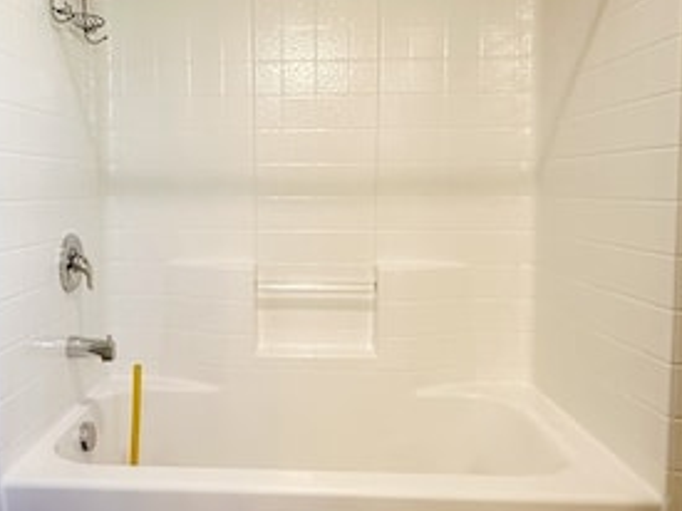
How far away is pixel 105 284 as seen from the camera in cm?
202

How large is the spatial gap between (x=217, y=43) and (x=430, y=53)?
69 centimetres

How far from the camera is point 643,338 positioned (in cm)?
149

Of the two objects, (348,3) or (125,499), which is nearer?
(125,499)

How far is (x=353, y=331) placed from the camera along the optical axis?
2132 millimetres

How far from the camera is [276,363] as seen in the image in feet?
6.81

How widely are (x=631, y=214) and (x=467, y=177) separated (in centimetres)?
65

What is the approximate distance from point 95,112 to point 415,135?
1037 millimetres

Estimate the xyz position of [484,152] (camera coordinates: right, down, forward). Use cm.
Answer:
(44, -34, 210)

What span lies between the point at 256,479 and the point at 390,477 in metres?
0.29

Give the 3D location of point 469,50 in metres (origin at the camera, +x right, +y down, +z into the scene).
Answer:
(0.40, -0.66, 2.07)

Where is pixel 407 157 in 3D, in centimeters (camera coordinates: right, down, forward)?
(20, -33, 209)

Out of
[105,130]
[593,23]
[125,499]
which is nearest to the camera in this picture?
[125,499]

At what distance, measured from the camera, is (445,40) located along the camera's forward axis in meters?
2.06

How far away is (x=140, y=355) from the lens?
2077mm

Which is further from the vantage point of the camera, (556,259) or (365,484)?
(556,259)

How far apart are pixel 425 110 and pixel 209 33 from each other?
2.45ft

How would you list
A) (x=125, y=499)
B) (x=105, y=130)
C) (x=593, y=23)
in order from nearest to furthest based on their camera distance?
(x=125, y=499)
(x=593, y=23)
(x=105, y=130)

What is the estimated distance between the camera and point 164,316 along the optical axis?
2072 mm

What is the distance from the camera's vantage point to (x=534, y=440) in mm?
1831

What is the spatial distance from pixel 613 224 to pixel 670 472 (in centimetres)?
55

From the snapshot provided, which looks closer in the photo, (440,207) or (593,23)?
(593,23)

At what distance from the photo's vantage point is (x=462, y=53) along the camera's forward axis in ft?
6.78
